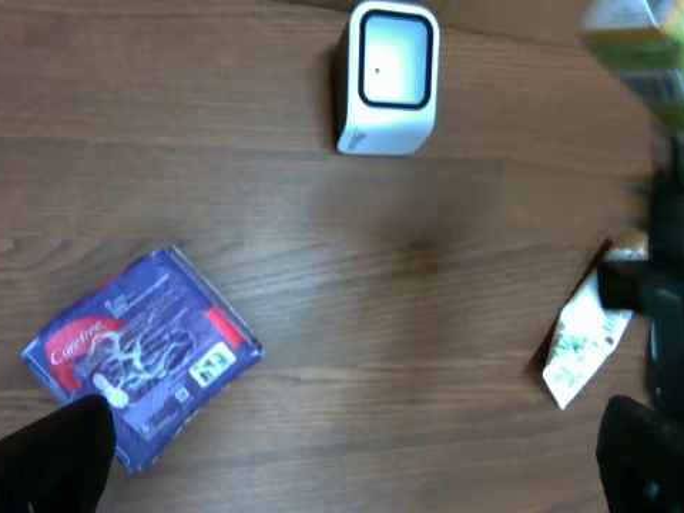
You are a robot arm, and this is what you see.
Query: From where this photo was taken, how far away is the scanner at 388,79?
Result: Around 17in.
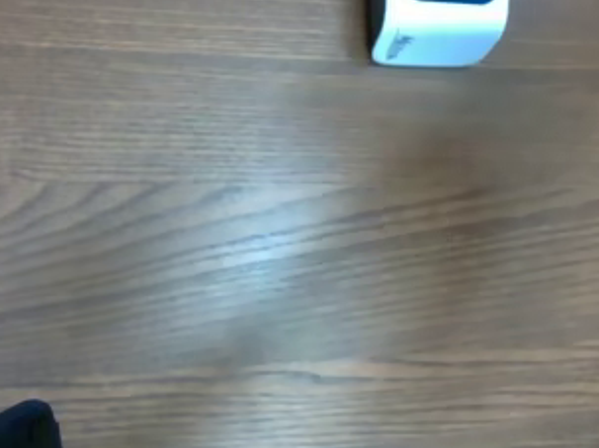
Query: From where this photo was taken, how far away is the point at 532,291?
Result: Around 19in.
